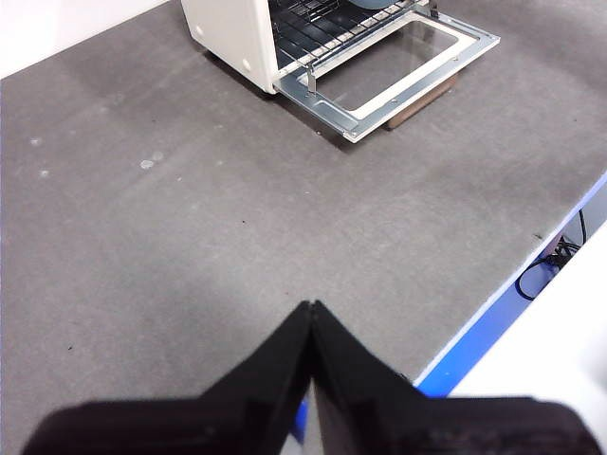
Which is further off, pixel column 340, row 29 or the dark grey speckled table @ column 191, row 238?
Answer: That's pixel column 340, row 29.
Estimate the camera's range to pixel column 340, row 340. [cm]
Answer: Close to 10.2 cm.
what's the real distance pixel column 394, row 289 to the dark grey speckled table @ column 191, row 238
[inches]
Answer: About 9.3 in apart.
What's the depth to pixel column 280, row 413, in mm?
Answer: It's 78 mm away.
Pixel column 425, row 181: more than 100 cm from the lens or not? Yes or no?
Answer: No.
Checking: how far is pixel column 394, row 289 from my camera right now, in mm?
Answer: About 442 mm.
